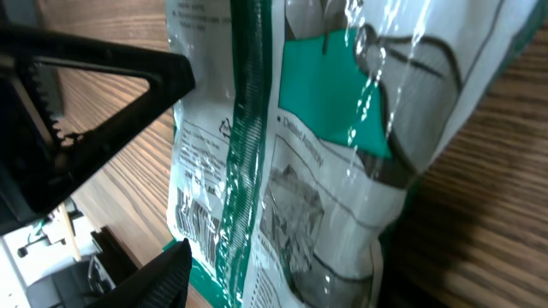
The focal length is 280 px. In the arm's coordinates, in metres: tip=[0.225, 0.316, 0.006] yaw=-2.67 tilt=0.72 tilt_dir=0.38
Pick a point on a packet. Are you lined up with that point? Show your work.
Packet: at (343, 82)
Where the gripper would land if it went straight down: (274, 252)
Gap right in the image ≈ 0.019 m
Gap up in the image ≈ 0.059 m
Image right, in the arm's axes = (cos(yaw), sin(yaw)) = (cos(-2.67), sin(-2.67)) = (-0.891, -0.454)
Image up, in the arm's axes = (-sin(yaw), cos(yaw)) = (0.454, -0.891)
Move = gap right * image right + gap up * image up = 0.019 * (-0.891, -0.454) + 0.059 * (0.454, -0.891) = (0.010, -0.061) m
New position = tip + move = (0.225, 0.316) + (0.010, -0.061) = (0.235, 0.255) m
Length of the move = sqrt(0.010^2 + (-0.061)^2) = 0.062 m
Lined up (within 0.02 m)? 0.062 >= 0.02, so no
